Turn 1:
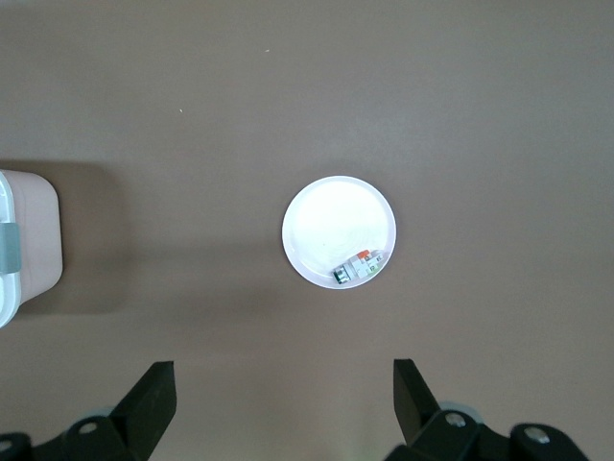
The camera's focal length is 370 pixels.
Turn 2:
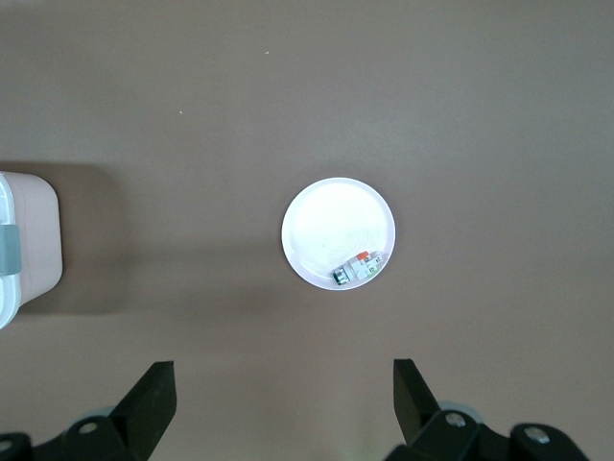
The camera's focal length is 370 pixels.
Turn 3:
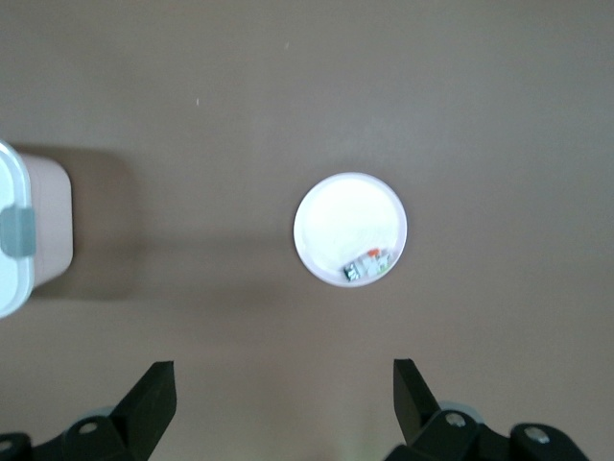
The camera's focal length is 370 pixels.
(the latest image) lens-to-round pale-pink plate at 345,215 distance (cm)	62.0
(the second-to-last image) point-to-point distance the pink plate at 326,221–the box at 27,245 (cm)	43.8
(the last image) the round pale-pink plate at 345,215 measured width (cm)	18.9
